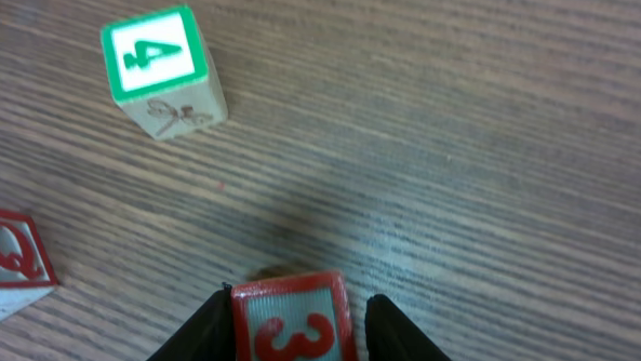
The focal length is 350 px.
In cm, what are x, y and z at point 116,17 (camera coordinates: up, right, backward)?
(7.0, -8.8, -14.8)

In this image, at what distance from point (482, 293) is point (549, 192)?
0.05 meters

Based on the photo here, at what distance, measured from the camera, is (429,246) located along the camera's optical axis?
0.411 feet

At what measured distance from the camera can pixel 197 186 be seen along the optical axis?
0.13 metres

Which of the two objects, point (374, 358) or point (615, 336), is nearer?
point (374, 358)

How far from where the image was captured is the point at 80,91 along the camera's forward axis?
0.451 ft

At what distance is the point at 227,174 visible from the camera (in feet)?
0.43

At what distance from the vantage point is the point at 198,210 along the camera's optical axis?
0.413 ft

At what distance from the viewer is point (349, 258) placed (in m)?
0.12

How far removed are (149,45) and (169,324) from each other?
91 mm

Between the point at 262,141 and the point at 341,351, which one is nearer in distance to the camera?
the point at 341,351

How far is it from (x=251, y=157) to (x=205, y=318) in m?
0.07

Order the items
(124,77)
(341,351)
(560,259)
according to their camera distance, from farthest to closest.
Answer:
1. (560,259)
2. (124,77)
3. (341,351)

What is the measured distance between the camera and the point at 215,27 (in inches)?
5.79

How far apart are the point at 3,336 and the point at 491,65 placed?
0.672 feet

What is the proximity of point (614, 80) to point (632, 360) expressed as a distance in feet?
0.35

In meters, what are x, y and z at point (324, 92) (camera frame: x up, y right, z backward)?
(0.035, 0.002, -0.141)

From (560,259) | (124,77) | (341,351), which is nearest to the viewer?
(341,351)

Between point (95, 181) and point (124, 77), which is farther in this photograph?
point (95, 181)

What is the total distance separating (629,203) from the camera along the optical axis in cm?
13.3

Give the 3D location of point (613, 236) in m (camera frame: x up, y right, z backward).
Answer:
(-0.020, 0.106, -0.129)

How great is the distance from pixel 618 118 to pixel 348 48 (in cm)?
11.2

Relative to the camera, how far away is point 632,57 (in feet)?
0.49
